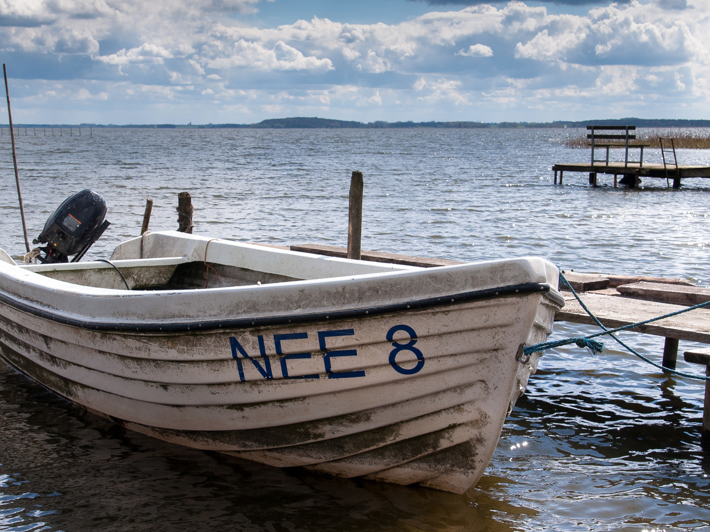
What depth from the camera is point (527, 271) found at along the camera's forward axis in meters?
3.59

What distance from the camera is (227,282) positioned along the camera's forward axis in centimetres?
713

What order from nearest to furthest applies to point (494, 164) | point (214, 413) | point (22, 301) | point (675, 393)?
1. point (214, 413)
2. point (22, 301)
3. point (675, 393)
4. point (494, 164)

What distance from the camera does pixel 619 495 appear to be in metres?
4.70

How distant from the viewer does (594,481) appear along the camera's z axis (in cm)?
491

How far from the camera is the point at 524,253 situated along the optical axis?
45.7 feet

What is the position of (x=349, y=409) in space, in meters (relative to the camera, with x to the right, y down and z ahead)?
(-0.03, 0.86, 4.14)

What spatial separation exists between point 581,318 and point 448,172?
125 feet

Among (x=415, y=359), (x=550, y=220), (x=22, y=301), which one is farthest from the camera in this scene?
(x=550, y=220)

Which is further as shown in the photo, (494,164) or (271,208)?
(494,164)

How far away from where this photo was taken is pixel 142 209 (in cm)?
2172

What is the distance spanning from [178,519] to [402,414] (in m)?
1.55

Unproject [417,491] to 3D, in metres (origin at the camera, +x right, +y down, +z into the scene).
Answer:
(0.41, 1.47, 4.53)

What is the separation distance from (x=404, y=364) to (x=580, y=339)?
105 cm

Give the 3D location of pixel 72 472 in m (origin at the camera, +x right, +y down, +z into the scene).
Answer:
(-2.01, 1.47, 4.85)

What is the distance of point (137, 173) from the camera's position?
1529 inches

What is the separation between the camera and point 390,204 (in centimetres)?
2435

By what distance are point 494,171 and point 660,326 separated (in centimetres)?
4040

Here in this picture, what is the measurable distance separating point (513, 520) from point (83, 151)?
71607mm

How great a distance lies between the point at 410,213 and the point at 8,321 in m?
16.5

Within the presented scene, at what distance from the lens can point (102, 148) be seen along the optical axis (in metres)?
78.9

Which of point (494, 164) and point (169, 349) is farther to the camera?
point (494, 164)

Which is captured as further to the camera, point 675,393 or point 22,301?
point 675,393
